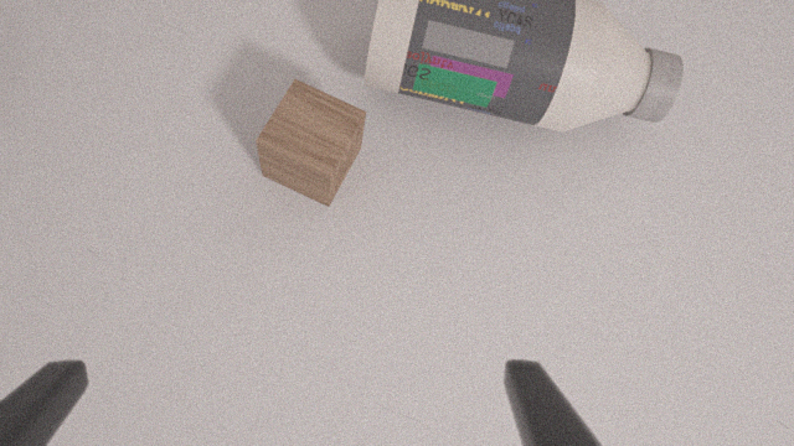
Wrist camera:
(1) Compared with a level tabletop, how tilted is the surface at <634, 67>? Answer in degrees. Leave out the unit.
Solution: 36
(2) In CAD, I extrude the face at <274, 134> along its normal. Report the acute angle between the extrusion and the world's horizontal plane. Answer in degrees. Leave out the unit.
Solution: 90
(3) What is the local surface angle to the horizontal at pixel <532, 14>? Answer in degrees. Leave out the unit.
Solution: 5
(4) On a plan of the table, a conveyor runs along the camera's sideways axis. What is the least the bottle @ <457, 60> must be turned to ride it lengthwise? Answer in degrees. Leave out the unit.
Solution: 11
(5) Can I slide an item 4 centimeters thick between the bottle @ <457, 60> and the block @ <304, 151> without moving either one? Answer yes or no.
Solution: No.
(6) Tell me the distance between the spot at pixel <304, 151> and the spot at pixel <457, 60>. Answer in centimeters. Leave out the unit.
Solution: 7
